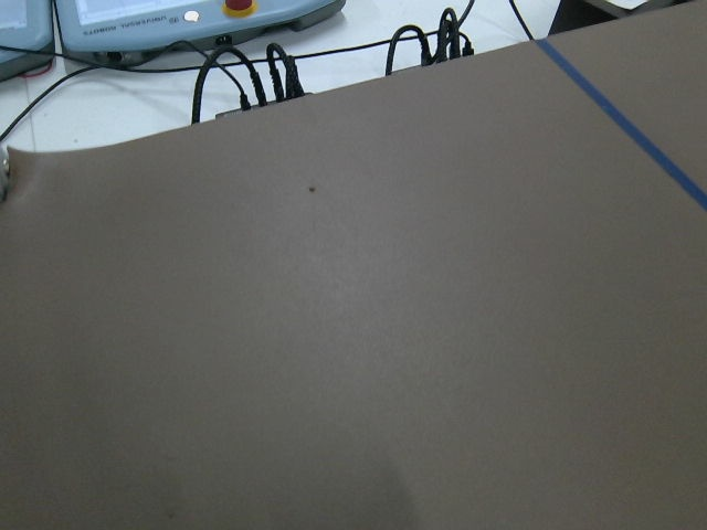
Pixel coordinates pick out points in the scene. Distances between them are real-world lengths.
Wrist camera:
Measured point to point, the spot at pixel (286,51) and the spot at pixel (473,425) are 45.3cm apart.
Measured point to point, the spot at pixel (561,177) and the spot at pixel (180,488) are 26.7cm apart.
Measured point to point, the spot at pixel (616,445) and the spot at pixel (31,87) are 56.9cm apart.
The distance from the camera to the spot at pixel (536,183) is 31.0cm.
The camera is separated from the spot at pixel (286,51) by 54.4cm.
The depth of the spot at pixel (473,425) is 22.6cm.
